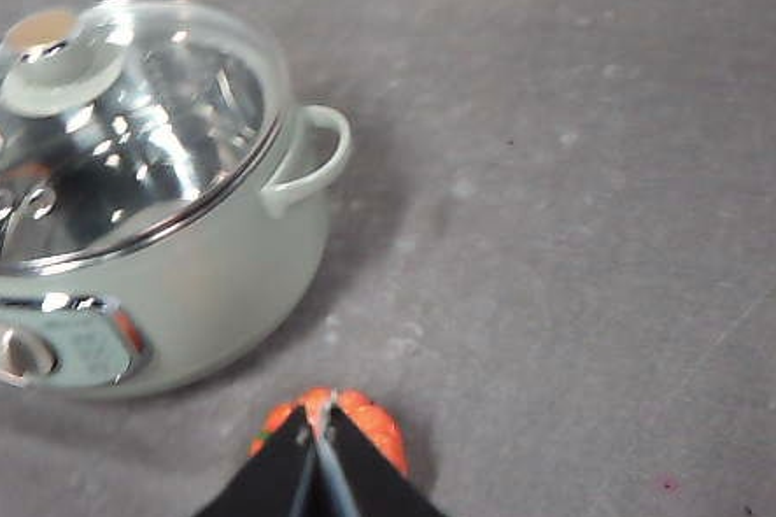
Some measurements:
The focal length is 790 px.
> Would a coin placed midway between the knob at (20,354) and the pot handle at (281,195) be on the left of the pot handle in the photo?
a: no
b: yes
b
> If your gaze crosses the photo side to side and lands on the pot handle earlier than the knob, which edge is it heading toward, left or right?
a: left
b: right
a
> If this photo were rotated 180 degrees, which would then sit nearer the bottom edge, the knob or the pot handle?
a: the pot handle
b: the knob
a
